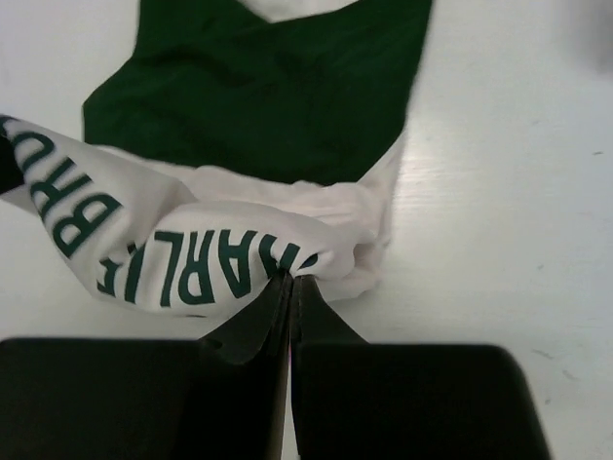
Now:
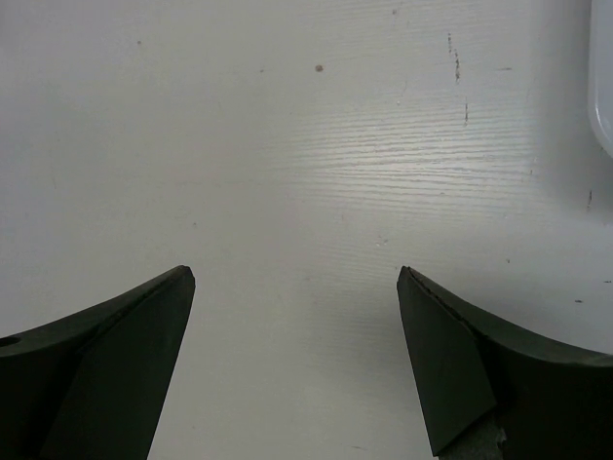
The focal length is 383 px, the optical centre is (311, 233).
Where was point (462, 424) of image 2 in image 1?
on the gripper
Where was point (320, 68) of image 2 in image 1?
out of view
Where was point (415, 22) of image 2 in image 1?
out of view
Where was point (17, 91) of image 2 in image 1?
out of view
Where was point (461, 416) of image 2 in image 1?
on the gripper
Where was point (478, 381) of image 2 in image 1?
on the gripper
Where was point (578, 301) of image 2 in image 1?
[600, 152]
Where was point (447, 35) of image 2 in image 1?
out of view
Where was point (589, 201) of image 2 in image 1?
[605, 62]
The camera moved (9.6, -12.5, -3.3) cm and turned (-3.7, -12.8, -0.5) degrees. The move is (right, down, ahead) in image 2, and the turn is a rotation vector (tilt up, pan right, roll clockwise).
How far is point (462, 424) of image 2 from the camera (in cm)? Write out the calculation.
Match in image 1: it moves with the camera, so can't triangulate
Estimated depth ≈ 8.9 cm
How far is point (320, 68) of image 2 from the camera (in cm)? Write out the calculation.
Match in image 1: out of view, so can't triangulate
Estimated depth ≈ 32.5 cm
